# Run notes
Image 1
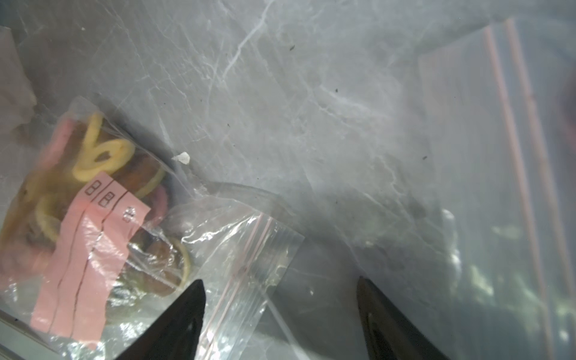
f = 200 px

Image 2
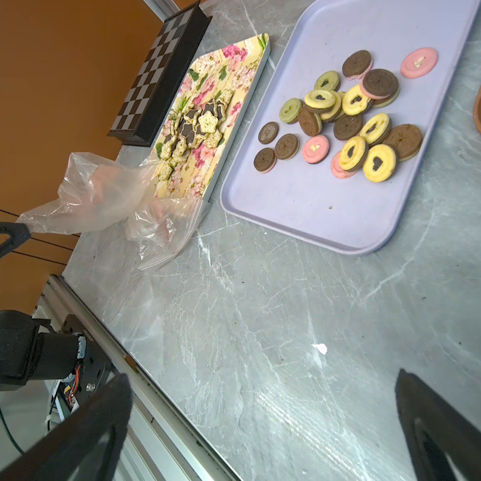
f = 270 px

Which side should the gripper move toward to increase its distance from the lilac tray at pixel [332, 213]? left
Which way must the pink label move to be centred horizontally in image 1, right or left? right
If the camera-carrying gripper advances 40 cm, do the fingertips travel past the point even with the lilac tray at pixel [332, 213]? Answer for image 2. Yes
